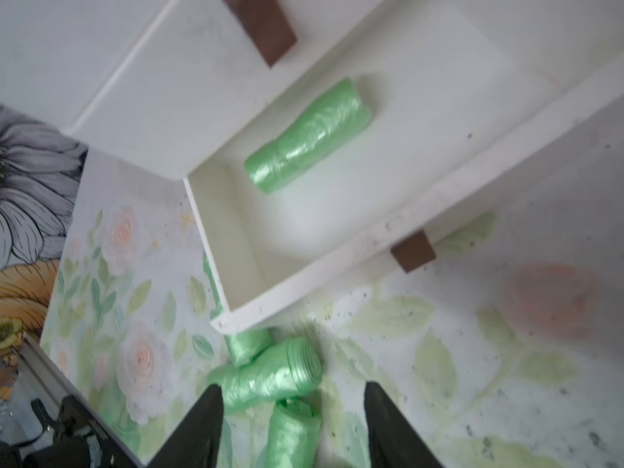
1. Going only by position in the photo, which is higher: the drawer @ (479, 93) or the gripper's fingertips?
The drawer @ (479, 93)
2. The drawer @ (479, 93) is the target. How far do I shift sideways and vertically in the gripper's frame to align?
Right 5.1 in, up 3.7 in
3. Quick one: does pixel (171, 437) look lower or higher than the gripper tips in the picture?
Lower
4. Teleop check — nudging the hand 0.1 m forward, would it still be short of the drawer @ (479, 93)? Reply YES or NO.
YES
